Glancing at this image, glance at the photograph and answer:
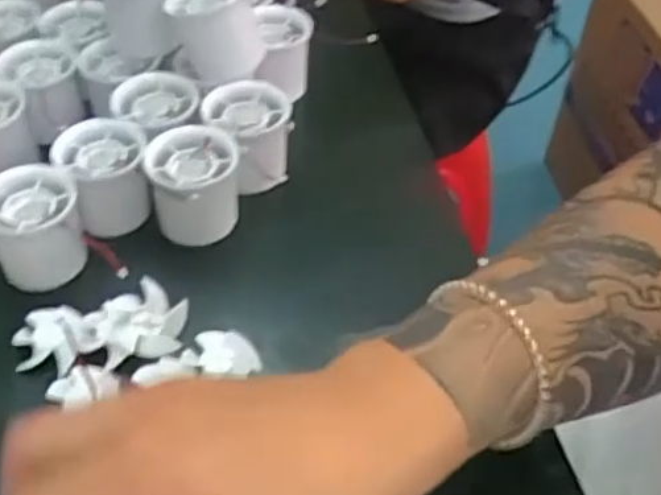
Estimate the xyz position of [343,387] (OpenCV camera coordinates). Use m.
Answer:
(0.005, 0.050, 0.276)

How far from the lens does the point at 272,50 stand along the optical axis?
1.819 ft

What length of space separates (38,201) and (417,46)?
22.24 inches

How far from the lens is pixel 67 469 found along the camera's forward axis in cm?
23.6

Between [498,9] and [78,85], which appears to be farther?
[498,9]

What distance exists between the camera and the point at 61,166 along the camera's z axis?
45.3cm

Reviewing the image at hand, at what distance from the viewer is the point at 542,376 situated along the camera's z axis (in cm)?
29.5

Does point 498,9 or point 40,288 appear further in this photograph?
point 498,9

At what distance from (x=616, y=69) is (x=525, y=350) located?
117.6cm

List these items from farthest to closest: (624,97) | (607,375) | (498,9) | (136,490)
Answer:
(624,97), (498,9), (607,375), (136,490)

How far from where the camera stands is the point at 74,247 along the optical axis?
44.6 centimetres

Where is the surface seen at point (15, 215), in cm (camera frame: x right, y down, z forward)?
(-18.1, -1.8, 43.2)

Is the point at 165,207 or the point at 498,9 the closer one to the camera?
the point at 165,207

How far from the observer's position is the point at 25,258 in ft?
1.467

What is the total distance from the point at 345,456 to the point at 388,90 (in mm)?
431

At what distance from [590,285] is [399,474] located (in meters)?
0.117

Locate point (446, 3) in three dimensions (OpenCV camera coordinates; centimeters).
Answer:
(12.4, -26.4, 86.9)

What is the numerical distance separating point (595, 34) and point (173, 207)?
3.432 ft

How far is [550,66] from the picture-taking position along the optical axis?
1.073m

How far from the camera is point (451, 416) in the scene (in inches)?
10.54

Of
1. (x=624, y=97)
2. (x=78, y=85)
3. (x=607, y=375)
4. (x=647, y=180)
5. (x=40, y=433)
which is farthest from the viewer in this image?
(x=624, y=97)

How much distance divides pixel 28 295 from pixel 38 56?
0.190 metres

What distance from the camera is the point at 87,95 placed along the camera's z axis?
0.573m
